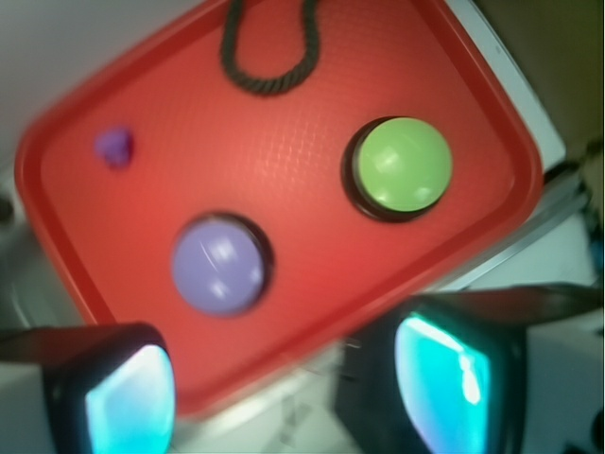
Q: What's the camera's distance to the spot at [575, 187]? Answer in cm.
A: about 25.6 cm
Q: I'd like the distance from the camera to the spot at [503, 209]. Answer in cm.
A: about 25.6 cm
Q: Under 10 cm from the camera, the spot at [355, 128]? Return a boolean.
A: false
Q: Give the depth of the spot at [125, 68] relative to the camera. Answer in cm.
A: about 26.0 cm
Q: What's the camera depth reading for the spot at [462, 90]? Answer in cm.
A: about 25.9 cm
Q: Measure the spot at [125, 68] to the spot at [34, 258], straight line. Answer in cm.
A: about 20.1 cm
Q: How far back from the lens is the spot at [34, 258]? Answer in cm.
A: about 28.8 cm
